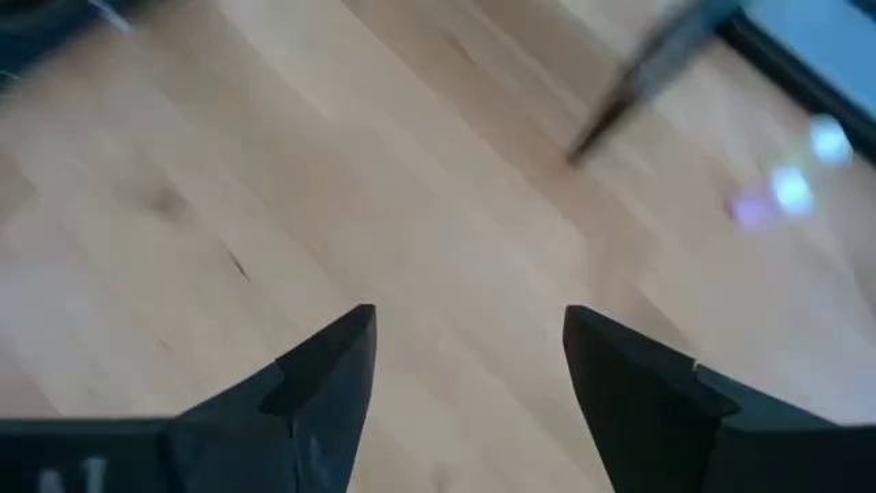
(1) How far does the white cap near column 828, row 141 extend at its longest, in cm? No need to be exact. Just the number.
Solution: 5
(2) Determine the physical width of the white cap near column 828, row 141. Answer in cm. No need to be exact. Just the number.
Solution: 3
